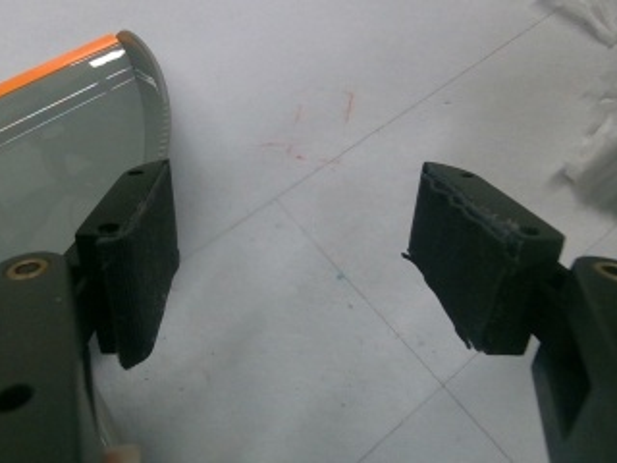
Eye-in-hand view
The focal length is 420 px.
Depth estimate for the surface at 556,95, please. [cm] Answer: 20
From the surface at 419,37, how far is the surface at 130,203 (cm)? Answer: 19
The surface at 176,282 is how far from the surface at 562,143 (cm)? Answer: 17
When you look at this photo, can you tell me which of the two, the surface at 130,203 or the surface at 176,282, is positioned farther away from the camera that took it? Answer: surface at 176,282
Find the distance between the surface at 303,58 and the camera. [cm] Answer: 21
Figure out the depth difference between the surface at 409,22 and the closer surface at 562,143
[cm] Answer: 4
